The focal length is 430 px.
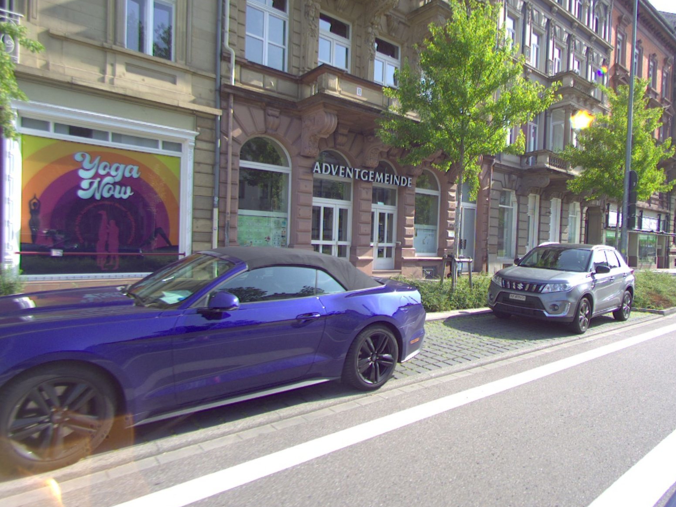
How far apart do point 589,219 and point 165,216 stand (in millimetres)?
24639

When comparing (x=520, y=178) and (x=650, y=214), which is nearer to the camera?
(x=520, y=178)

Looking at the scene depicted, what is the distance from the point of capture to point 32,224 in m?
9.38

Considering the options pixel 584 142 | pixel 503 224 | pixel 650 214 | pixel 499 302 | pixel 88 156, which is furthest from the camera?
pixel 650 214

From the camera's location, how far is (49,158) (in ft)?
31.2

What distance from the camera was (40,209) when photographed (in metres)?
9.48

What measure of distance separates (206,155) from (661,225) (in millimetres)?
34122

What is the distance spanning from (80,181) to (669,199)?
38.5 metres

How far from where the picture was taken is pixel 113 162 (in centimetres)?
1022

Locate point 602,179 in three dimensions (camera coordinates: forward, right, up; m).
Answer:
(16.36, 10.38, 2.78)

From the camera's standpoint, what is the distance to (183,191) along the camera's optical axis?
11049 millimetres

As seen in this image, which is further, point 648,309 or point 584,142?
point 584,142

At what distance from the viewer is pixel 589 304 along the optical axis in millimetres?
7768

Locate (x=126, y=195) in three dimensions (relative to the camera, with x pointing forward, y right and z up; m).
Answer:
(10.40, -4.89, 1.31)

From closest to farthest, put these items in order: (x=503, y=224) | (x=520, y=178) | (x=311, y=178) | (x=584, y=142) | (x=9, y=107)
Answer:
1. (x=9, y=107)
2. (x=311, y=178)
3. (x=584, y=142)
4. (x=520, y=178)
5. (x=503, y=224)

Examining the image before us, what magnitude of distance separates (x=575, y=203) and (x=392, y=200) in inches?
552

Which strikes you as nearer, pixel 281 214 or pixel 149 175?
pixel 149 175

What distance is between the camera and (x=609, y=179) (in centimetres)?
1614

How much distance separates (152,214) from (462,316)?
300 inches

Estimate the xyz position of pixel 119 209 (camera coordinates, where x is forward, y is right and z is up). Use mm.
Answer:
(10355, -5030, 995)

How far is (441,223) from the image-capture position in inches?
665

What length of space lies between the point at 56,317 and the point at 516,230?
19879 mm

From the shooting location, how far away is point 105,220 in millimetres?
10170
